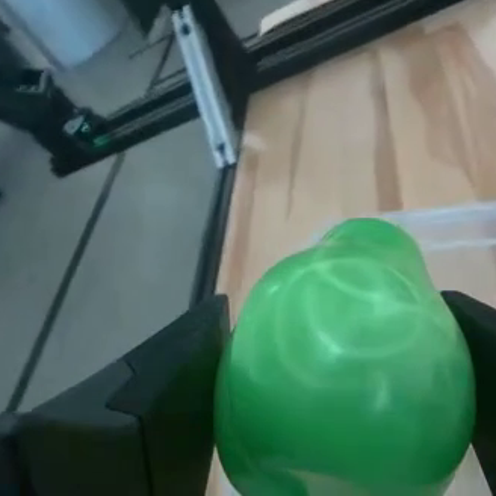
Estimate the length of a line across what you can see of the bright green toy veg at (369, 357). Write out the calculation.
Actual size ≈ 4.1 cm
Opposite edges: (223, 357), (469, 357)
Size in pixels = 469 - 223 = 246 px
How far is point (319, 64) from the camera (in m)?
0.497
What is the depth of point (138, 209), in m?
2.155
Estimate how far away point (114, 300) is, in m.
1.813
